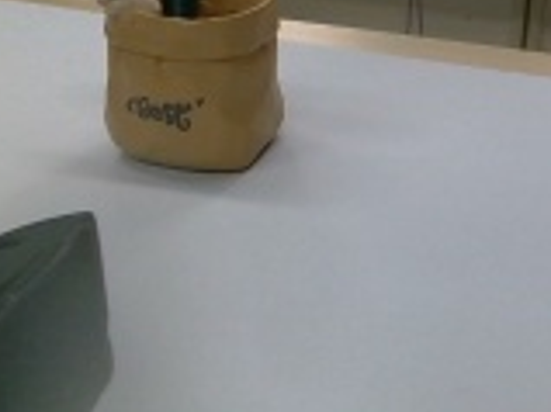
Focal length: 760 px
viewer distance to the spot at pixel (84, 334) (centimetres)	8.6
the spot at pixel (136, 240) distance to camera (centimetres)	32.2
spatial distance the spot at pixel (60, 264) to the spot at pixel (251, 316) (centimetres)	19.5
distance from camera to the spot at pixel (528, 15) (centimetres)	153.3
